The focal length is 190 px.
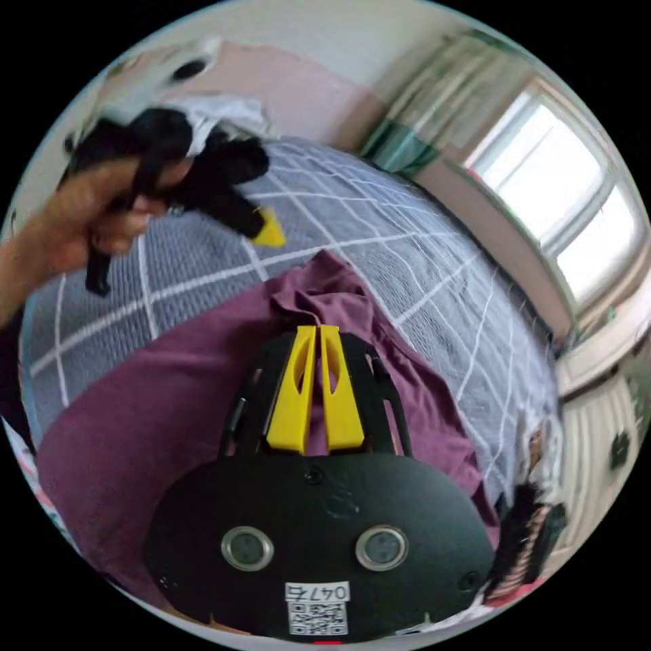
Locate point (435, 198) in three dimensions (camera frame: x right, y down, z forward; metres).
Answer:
(0.878, -1.045, 1.157)

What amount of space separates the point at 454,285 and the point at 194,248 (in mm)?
668

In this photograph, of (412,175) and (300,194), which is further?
(412,175)

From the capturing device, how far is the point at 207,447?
13.8 centimetres

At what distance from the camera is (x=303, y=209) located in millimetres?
374

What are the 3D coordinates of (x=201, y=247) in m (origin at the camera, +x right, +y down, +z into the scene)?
(-0.183, -0.123, 0.233)

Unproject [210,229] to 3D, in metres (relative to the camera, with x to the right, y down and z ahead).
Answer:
(-0.186, -0.163, 0.253)

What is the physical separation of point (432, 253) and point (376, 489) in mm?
699

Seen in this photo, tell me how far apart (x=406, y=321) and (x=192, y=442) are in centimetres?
35.9

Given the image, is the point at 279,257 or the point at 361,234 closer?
the point at 279,257

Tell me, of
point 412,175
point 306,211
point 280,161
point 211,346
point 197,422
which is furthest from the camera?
point 412,175

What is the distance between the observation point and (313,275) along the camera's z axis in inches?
11.07

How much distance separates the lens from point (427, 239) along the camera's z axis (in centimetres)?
60.7

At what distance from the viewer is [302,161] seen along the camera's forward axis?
0.58 meters

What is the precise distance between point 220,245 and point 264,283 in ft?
0.33

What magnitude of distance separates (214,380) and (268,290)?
13.0 centimetres

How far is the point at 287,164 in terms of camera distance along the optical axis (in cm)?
50.3

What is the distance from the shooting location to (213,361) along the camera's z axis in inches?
6.94

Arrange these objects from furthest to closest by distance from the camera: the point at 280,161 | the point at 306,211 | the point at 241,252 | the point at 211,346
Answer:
the point at 280,161 → the point at 306,211 → the point at 241,252 → the point at 211,346

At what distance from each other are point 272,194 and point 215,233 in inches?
7.82

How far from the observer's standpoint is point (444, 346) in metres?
0.35

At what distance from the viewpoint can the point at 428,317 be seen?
373 millimetres
